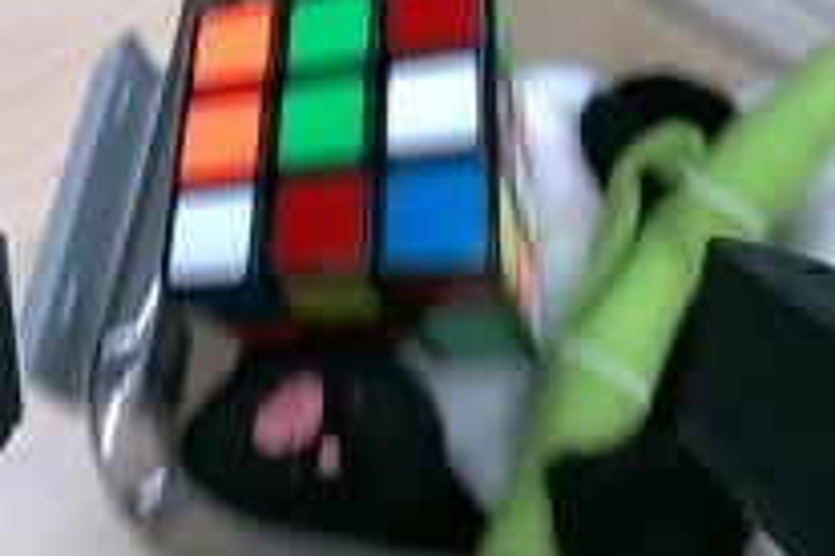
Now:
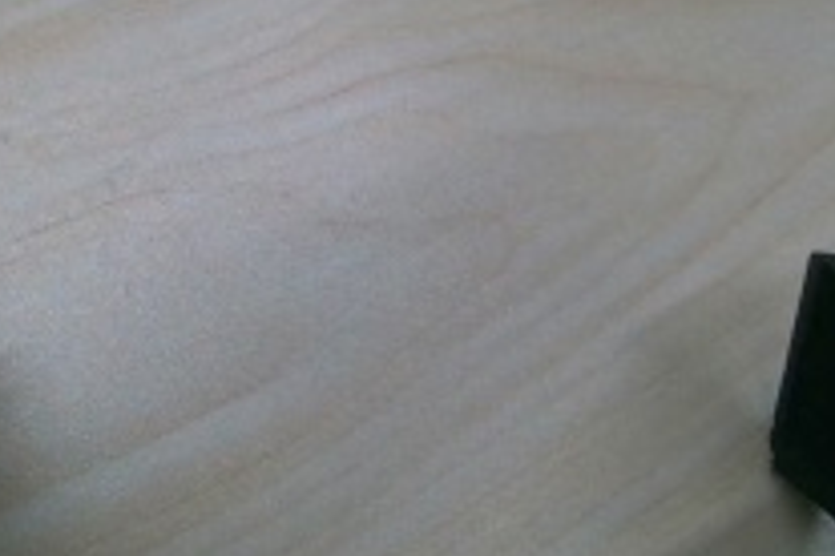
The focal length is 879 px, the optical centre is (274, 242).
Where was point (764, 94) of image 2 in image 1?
out of view
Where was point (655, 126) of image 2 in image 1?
out of view
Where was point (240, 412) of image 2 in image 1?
out of view
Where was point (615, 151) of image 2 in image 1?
out of view
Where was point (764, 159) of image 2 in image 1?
out of view
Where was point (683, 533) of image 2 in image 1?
out of view
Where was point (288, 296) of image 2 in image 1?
out of view
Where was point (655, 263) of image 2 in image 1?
out of view
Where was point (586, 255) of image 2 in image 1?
out of view
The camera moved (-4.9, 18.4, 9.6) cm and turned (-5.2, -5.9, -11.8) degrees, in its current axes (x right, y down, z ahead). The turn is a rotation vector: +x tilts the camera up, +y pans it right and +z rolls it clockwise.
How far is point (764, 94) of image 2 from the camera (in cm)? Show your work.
In image 1: out of view, so can't triangulate
Estimated depth ≈ 11.7 cm
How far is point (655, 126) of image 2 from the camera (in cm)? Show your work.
In image 1: out of view, so can't triangulate
Estimated depth ≈ 11.5 cm
